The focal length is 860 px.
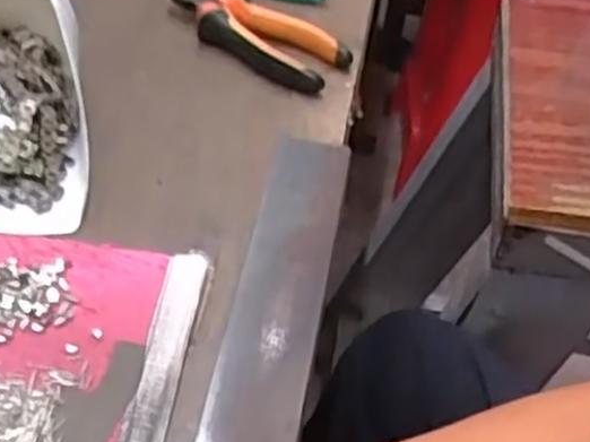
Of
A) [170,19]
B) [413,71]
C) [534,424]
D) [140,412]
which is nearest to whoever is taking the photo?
[534,424]

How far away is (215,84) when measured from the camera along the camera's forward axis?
24.49 inches

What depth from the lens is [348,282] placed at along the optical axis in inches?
45.25

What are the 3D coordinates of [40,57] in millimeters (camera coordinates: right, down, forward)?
(-170, -108, 582)

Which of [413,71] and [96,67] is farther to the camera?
[413,71]

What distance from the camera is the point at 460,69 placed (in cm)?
134.6

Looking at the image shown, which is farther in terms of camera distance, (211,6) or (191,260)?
(211,6)

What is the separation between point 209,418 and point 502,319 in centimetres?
33.1

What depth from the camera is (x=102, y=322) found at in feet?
1.483

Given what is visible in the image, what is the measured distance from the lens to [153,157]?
0.563 meters

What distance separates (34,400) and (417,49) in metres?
1.355

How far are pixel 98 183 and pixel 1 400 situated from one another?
0.163 meters

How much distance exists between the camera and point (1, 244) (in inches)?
19.30

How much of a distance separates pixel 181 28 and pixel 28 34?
0.400ft

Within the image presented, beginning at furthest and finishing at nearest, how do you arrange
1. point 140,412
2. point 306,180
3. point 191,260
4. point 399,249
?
point 399,249 → point 306,180 → point 191,260 → point 140,412

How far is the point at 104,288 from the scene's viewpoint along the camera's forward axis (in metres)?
0.468

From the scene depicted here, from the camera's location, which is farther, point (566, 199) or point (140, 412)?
point (566, 199)

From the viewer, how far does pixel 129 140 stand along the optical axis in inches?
22.49

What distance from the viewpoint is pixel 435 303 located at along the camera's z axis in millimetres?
1187

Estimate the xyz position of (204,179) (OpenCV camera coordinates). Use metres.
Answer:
(-0.058, -0.026, 0.549)

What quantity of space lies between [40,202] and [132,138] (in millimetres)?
84

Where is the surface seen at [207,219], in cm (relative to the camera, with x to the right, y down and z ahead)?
(-5.3, 0.0, 52.5)

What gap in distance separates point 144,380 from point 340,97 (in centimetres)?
27.4
